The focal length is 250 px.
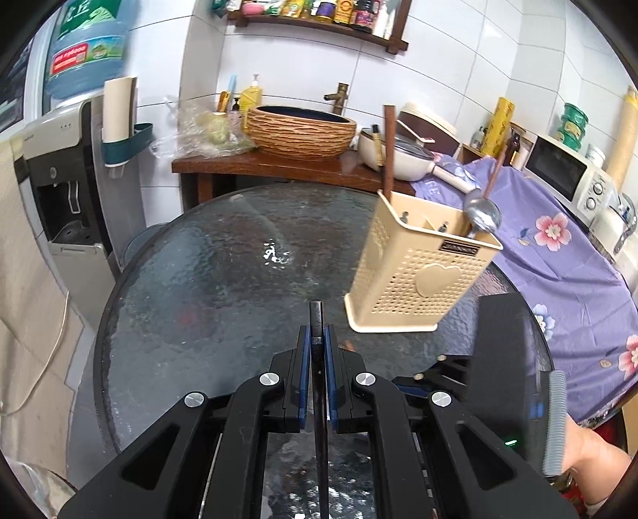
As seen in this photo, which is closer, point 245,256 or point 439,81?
point 245,256

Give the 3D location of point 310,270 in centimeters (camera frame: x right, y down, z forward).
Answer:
(-1.2, 0.2, 36.1)

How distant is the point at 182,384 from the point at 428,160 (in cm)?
85.8

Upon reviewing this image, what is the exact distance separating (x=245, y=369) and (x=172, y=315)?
11.3 centimetres

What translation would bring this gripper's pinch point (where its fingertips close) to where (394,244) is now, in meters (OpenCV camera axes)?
(0.066, -0.056, 0.072)

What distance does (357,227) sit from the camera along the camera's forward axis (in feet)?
1.583

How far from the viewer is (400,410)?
0.061m

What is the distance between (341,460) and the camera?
0.573ft

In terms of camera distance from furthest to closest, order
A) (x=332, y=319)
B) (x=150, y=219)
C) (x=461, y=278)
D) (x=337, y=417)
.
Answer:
(x=150, y=219), (x=332, y=319), (x=461, y=278), (x=337, y=417)

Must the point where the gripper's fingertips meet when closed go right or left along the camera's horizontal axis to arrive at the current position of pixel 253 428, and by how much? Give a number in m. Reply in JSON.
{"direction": "left", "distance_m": 0.017}

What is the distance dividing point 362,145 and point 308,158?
0.653ft

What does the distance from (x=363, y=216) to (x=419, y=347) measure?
320mm

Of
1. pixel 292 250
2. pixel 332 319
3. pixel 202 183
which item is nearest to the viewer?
pixel 332 319

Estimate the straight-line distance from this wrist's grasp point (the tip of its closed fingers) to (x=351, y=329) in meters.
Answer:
0.173

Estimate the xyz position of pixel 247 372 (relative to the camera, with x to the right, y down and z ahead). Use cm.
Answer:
(-7.3, 10.5, 22.6)

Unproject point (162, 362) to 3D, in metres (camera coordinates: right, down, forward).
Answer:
(-0.165, 0.099, 0.206)

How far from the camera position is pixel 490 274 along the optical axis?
0.467 meters

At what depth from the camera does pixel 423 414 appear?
0.209 feet

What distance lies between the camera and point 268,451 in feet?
0.561

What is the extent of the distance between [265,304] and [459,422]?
0.267 m

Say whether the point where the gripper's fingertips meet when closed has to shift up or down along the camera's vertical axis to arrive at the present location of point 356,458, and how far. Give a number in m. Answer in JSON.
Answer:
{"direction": "down", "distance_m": 0.144}

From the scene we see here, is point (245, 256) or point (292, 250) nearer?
point (245, 256)

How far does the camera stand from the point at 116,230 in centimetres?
56.2

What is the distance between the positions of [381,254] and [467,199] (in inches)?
5.47

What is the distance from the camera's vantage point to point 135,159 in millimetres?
587

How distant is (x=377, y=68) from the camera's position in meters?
0.807

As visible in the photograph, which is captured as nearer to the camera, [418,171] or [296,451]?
[296,451]
